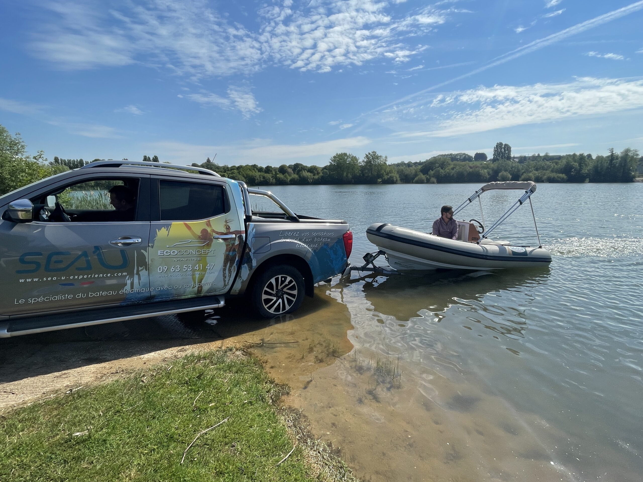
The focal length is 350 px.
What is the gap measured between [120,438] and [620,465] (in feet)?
13.1

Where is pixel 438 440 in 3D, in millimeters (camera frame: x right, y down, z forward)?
(1018, 1735, 3076)

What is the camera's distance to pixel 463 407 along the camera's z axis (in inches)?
141

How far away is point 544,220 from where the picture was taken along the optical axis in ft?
65.0

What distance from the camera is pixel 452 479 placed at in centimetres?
268

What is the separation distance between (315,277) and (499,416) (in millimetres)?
3012

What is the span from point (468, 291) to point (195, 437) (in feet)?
21.6

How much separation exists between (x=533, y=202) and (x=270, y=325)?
33.3 metres

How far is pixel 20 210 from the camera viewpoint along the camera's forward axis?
3.19 metres

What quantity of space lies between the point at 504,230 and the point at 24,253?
57.5 feet

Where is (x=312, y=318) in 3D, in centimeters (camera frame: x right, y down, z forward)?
(-15, 124, 567)

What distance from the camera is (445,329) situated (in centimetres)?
555

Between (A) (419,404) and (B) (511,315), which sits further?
(B) (511,315)

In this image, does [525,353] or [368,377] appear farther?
[525,353]

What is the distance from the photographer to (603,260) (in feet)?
33.6

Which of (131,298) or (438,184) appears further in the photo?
(438,184)

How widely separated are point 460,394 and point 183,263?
11.4ft

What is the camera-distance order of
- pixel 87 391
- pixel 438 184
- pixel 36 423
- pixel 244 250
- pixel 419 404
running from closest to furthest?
pixel 36 423 < pixel 87 391 < pixel 419 404 < pixel 244 250 < pixel 438 184

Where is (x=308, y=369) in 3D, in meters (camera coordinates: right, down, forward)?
(-0.15, 1.48, 4.09)

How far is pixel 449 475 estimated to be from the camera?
8.93ft

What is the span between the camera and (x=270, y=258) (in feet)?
16.7

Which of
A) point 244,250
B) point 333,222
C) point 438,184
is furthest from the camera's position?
point 438,184

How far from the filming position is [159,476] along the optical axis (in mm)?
2191
